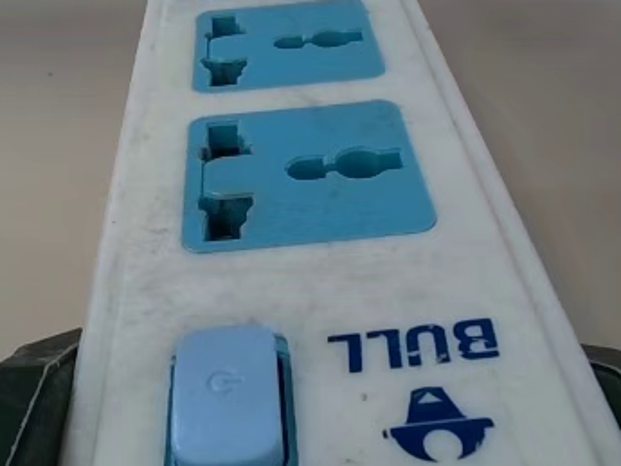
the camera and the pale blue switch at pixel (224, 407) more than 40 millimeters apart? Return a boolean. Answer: true
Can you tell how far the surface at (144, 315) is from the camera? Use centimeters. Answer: Close to 7.9 centimeters.
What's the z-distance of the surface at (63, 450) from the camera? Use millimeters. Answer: Around 66 millimeters.
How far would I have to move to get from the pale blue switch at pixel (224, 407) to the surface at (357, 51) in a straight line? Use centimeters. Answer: It comes to 7.9 centimeters.
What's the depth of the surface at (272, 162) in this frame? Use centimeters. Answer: I'd say 10.1 centimeters.
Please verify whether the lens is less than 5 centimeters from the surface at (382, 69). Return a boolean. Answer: false
